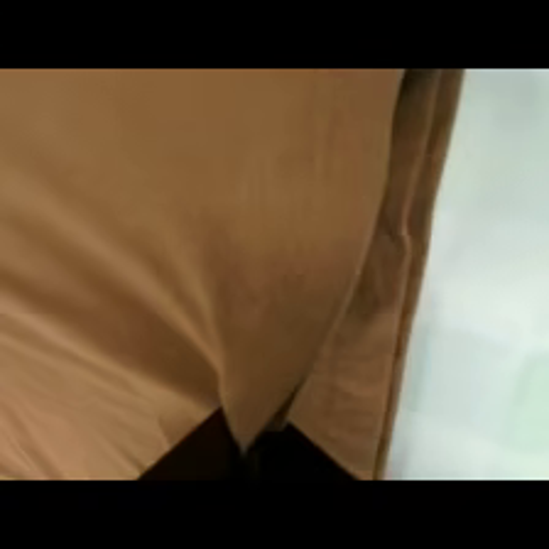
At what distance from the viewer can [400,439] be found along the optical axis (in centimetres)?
23.4

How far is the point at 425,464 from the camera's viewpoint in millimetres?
233

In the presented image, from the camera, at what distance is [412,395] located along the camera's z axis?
0.219 metres

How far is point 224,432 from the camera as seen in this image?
161mm

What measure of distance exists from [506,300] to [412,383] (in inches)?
2.06

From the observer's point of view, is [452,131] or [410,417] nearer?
[452,131]

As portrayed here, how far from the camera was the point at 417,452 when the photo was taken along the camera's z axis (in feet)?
0.762

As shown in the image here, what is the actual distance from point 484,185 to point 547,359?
0.203 feet

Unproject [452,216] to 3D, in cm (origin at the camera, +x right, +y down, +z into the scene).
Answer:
(6.6, -2.7, 17.4)

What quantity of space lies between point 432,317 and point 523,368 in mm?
33

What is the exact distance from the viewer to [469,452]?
0.216 m

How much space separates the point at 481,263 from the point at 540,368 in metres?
0.041

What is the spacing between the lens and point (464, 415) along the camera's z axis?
21.0 cm

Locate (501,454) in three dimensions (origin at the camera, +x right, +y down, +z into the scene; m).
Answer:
(0.097, 0.055, 0.209)

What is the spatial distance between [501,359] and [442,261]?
0.040m

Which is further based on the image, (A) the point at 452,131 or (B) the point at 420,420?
(B) the point at 420,420

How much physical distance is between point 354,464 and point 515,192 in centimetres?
13.7

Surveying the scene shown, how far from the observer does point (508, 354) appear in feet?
0.617

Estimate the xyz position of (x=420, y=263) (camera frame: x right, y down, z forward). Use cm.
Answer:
(6.1, -1.4, 18.9)

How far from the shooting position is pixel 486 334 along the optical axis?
18.8cm
